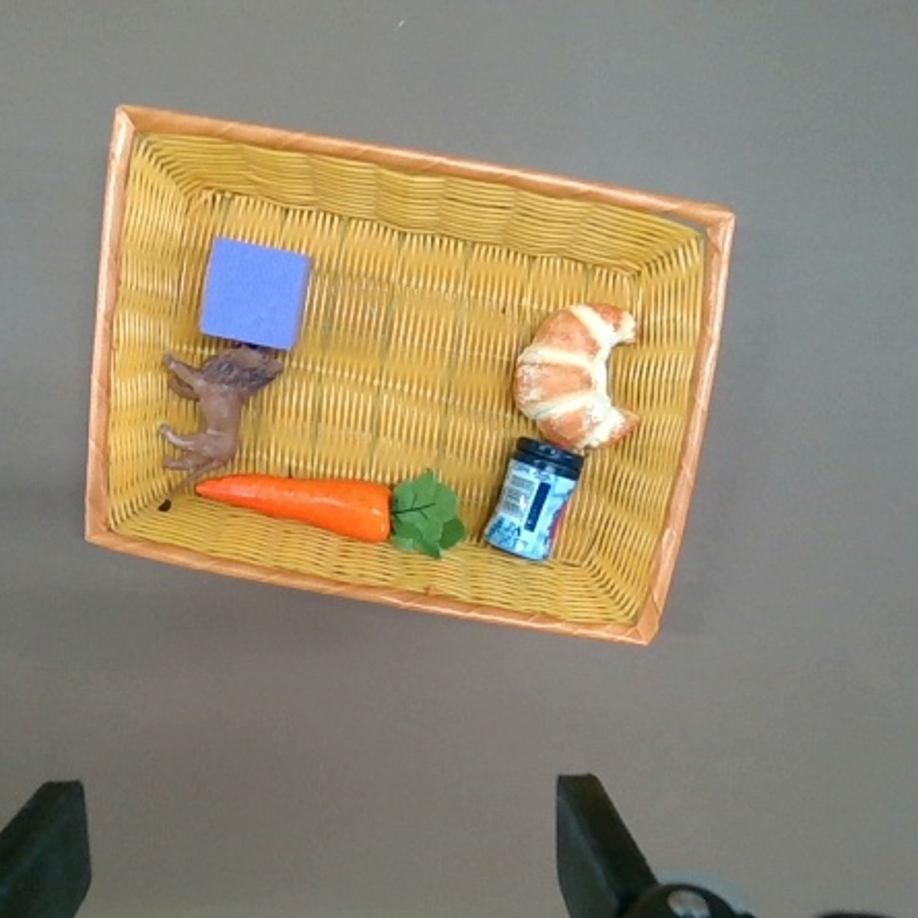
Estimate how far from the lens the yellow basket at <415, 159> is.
484 mm
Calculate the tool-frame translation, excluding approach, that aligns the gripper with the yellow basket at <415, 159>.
Right by 37 mm and up by 227 mm
